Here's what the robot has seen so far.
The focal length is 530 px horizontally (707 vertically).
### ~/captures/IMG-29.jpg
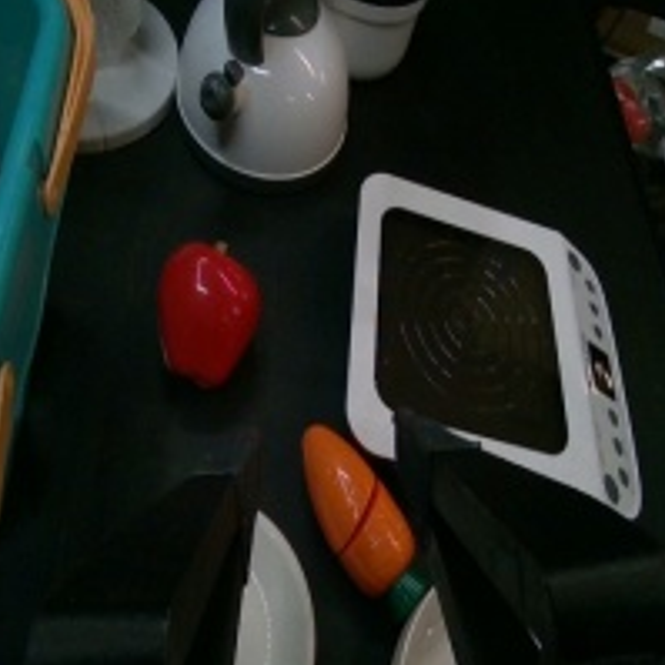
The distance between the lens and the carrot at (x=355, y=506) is 24.2cm.
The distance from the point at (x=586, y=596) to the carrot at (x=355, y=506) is 17.5cm.
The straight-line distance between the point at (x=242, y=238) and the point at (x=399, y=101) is 17.4cm.
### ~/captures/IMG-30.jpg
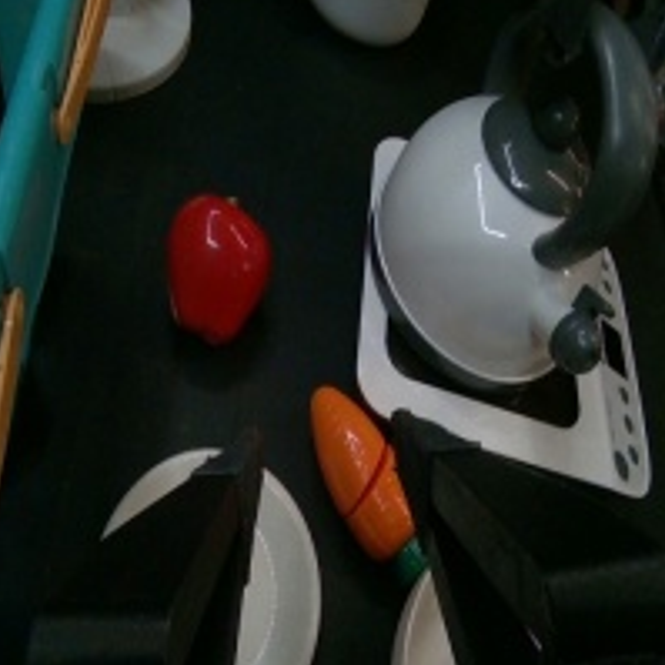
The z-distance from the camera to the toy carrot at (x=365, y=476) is 23.8cm.
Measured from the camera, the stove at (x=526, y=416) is 28.0cm away.
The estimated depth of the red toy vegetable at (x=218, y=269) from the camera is 25.2cm.
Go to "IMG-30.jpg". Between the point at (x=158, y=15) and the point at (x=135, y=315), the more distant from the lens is the point at (x=158, y=15).
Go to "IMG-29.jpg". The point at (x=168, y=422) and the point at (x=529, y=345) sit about 20.8cm from each other.
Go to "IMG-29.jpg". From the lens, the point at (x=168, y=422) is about 26.6cm away.
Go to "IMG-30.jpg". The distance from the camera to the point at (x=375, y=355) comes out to 27.1cm.
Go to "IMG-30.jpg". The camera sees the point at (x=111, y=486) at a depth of 23.4cm.
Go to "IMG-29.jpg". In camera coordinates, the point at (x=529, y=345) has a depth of 31.3cm.
